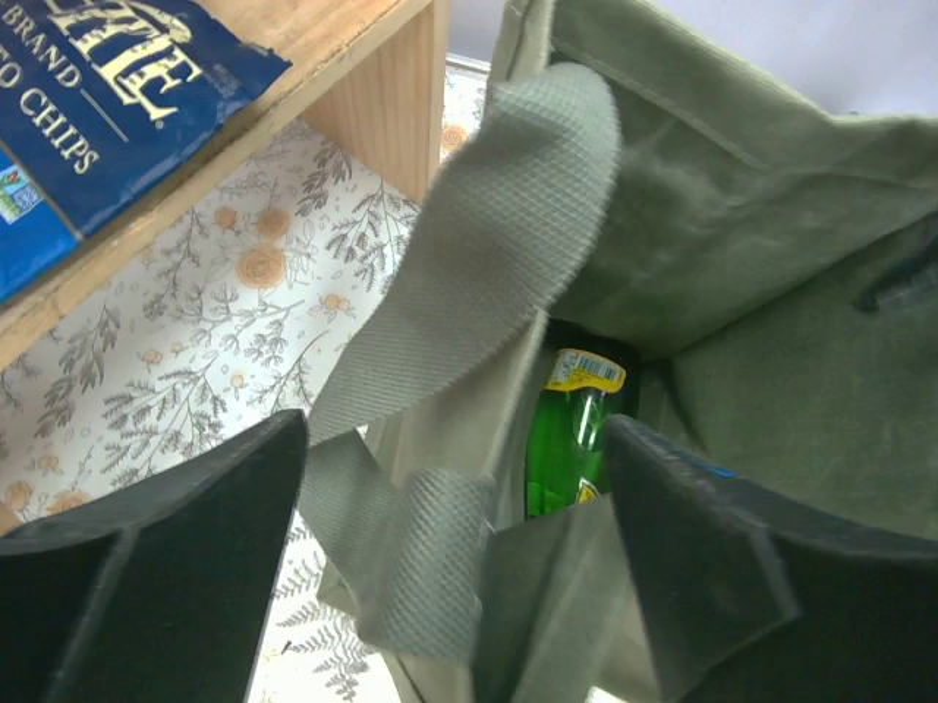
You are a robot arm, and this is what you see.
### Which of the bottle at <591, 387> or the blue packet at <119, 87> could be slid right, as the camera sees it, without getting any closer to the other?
the bottle

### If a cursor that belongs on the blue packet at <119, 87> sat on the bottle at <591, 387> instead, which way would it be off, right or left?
right

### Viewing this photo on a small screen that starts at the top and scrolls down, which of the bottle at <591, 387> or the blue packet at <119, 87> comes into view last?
the bottle

